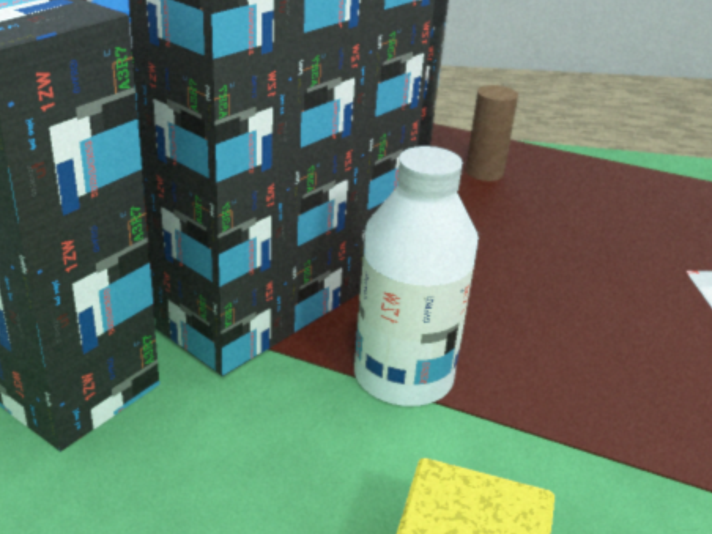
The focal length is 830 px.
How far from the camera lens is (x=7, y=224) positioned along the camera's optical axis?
1.118 ft

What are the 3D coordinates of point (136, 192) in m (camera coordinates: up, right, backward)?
(0.035, -0.103, -0.383)

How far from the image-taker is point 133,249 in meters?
0.40

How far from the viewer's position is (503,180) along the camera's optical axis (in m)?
0.68

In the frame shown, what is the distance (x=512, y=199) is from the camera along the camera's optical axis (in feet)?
2.16

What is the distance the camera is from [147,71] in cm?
39.5

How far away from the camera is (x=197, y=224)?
16.41 inches

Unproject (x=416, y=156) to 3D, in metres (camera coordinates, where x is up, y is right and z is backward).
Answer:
(0.054, 0.029, -0.404)

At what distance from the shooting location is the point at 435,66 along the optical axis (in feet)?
2.17

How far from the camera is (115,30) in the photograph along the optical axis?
13.31 inches

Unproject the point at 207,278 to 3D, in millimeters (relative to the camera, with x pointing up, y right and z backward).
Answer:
(-6, -78, -430)

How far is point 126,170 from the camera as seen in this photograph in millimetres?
373
